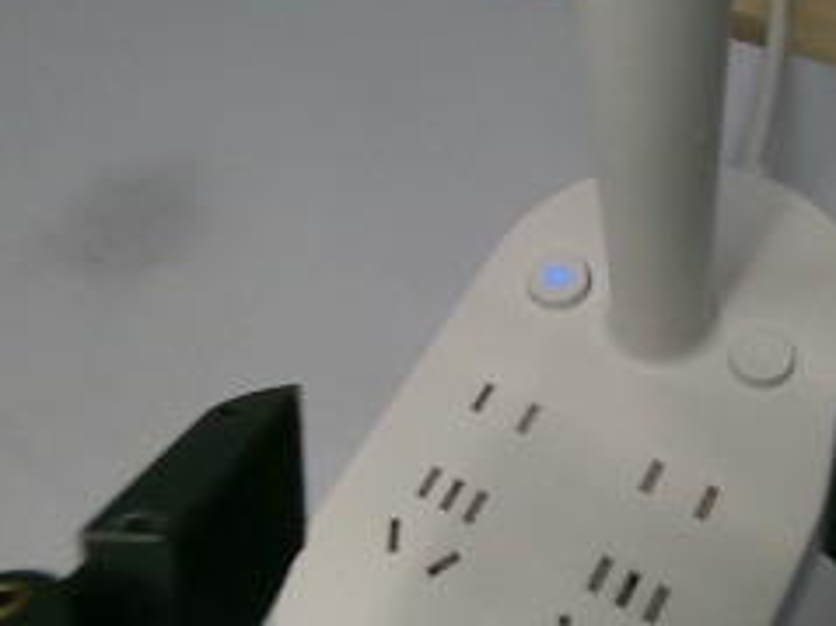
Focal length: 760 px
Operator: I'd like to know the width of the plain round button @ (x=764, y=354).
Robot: Around 0.6 inches, I'd say.
